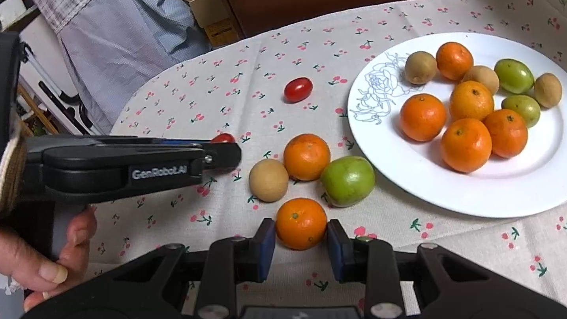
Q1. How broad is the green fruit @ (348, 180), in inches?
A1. I'd put it at 1.3 inches.

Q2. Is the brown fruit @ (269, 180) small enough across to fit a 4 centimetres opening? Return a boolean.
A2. true

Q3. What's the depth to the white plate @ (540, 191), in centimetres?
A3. Around 12.8 centimetres.

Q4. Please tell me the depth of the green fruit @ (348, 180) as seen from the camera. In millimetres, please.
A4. 167 millimetres.

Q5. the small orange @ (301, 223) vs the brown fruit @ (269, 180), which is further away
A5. It's the brown fruit.

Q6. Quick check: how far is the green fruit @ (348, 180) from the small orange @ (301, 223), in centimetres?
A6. That's roughly 4.3 centimetres.

